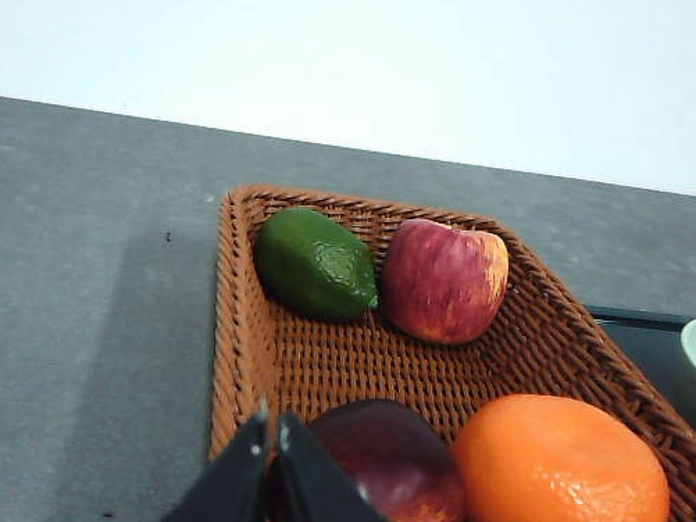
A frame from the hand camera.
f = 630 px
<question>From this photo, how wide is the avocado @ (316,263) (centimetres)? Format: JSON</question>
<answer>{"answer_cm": 5.8}</answer>
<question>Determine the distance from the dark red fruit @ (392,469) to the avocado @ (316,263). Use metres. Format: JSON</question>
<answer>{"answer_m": 0.167}</answer>
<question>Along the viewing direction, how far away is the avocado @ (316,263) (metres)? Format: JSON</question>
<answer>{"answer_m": 0.357}</answer>
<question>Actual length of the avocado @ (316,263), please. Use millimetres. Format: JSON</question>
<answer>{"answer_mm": 82}</answer>
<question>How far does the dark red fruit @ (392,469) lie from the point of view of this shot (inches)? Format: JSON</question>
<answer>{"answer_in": 8.2}</answer>
